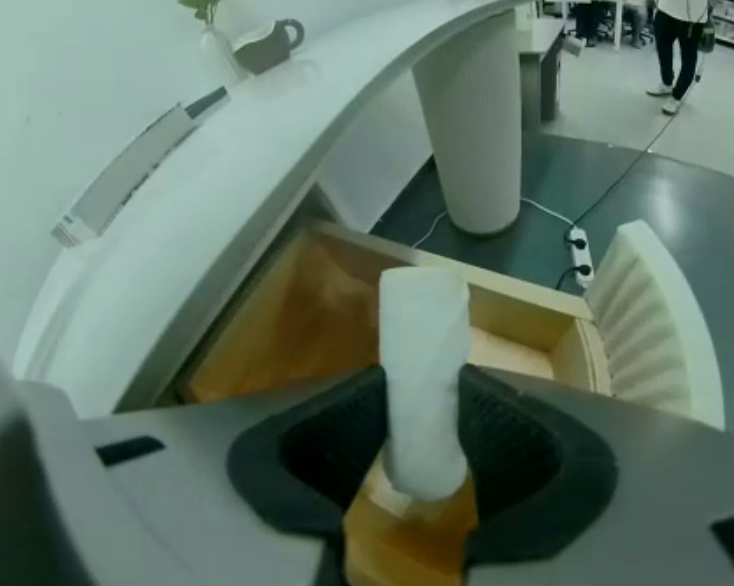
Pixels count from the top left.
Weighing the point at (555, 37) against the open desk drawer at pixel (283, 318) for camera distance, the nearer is the open desk drawer at pixel (283, 318).
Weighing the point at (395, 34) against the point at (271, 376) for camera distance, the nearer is the point at (395, 34).
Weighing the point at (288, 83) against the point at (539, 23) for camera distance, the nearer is the point at (288, 83).
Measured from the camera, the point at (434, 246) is 38.9 inches away.
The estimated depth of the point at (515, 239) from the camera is 33.9 inches.
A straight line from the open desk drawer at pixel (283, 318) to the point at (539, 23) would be 90.1 inches long.
